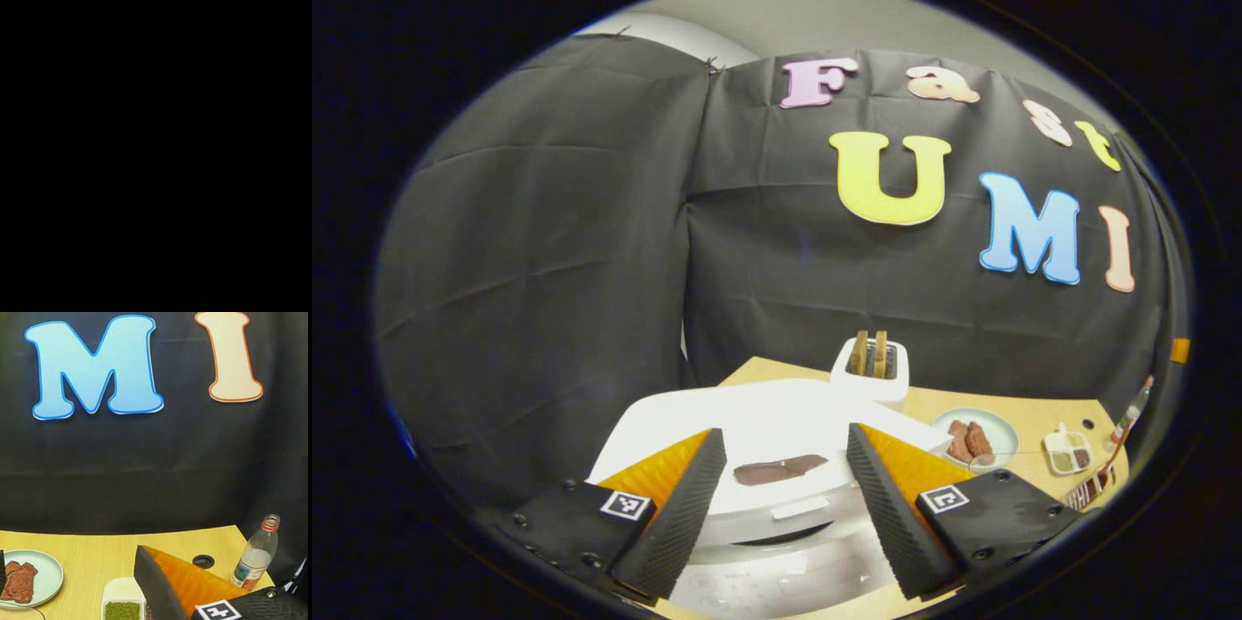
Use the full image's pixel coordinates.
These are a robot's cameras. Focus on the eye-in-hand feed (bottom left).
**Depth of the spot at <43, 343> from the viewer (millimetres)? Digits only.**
535

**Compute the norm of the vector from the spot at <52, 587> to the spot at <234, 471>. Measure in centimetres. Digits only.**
57.3

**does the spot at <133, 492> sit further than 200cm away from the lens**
nope

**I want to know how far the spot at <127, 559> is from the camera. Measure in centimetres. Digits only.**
56.8

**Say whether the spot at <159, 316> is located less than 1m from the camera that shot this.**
yep

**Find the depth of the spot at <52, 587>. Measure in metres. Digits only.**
0.437

